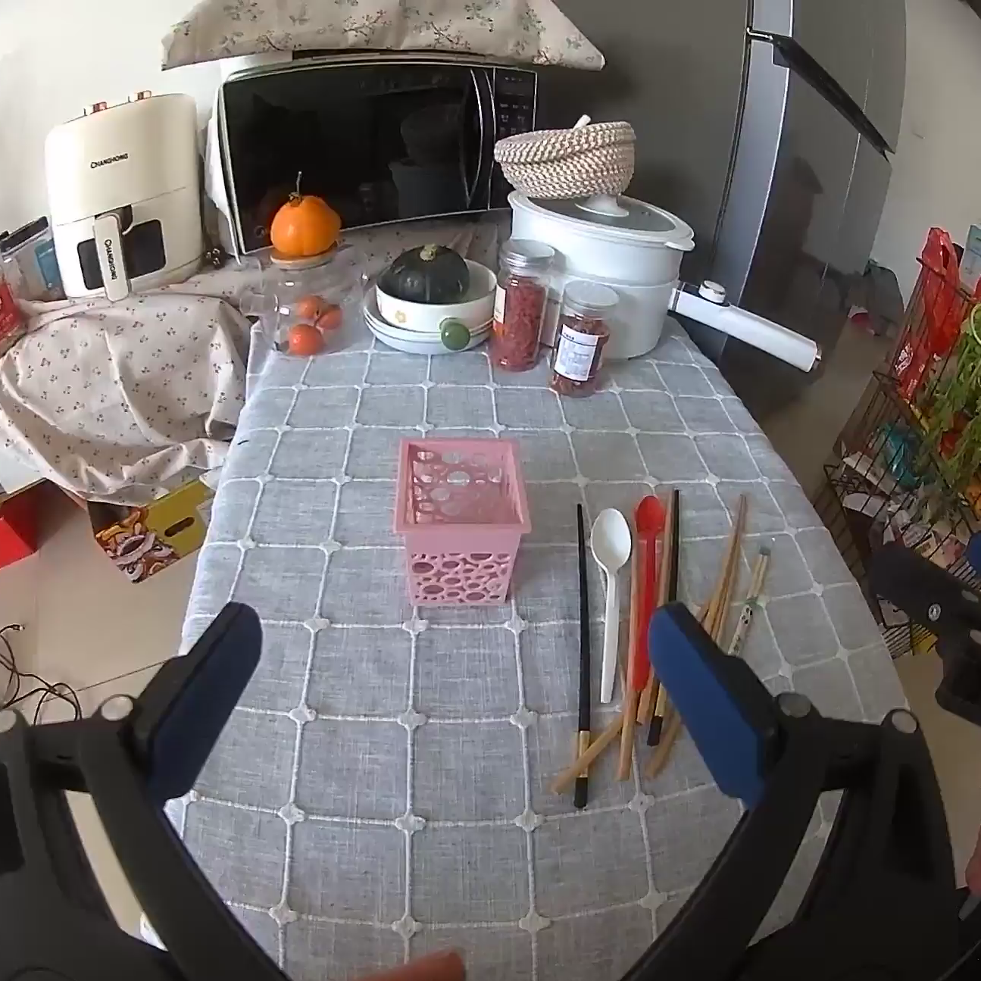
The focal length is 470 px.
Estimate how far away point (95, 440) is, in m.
0.53
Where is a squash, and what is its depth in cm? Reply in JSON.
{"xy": [429, 275], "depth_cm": 50.4}
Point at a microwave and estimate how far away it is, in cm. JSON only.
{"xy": [382, 135], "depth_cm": 48.8}
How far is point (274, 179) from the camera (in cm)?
46.2
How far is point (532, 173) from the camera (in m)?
0.44
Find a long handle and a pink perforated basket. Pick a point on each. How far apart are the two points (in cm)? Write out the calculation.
Long handle: at (610, 596), depth ~ 32.2 cm
Pink perforated basket: at (458, 507), depth ~ 34.5 cm
Gap in the image plane ~ 12.9 cm
Depth gap = 34.5 - 32.2 = 2.3 cm
Straight-line distance = sqrt(gap in the image plane**2 + depth gap**2) = sqrt(12.9**2 + 2.3**2) = 13.1 cm
